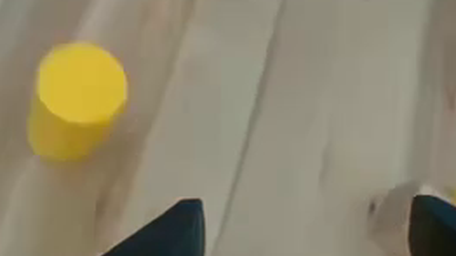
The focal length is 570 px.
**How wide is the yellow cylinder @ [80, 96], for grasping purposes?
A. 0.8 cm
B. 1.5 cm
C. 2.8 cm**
C.

